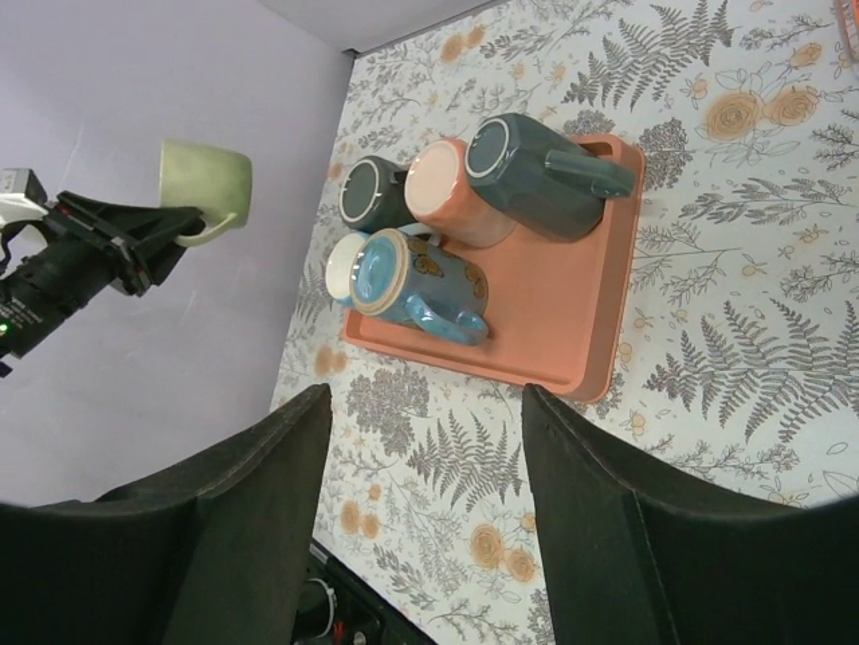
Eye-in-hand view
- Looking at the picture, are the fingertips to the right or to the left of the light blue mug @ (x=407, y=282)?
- Right
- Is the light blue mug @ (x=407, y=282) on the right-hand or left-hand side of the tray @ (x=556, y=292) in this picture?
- Left
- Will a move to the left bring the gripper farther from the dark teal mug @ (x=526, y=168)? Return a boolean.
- True
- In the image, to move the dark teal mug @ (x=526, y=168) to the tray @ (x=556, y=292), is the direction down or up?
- Down
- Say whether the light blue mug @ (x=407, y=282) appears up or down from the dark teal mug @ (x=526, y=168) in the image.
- Down
